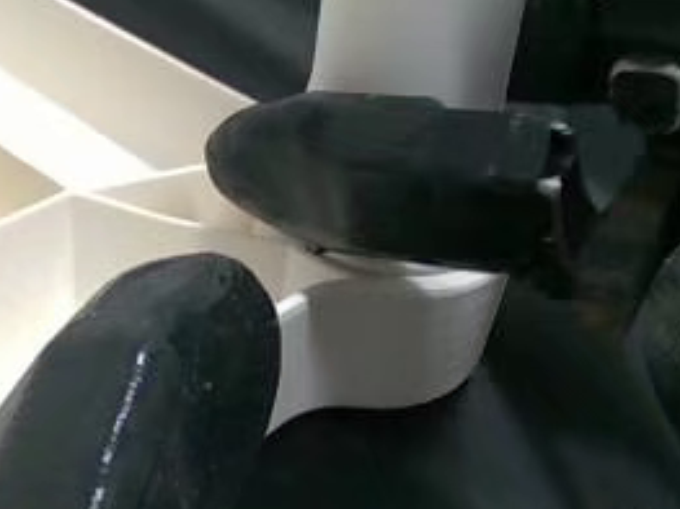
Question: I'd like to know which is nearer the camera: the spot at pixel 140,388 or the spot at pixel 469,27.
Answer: The spot at pixel 140,388.

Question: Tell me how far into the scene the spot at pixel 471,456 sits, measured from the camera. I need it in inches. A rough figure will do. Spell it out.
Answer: Eight inches.

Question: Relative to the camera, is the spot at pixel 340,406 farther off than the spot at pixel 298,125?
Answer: Yes.

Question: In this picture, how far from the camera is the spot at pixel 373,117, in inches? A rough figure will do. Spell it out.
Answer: Six inches.

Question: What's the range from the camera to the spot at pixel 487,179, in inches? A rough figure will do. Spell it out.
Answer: Five inches.

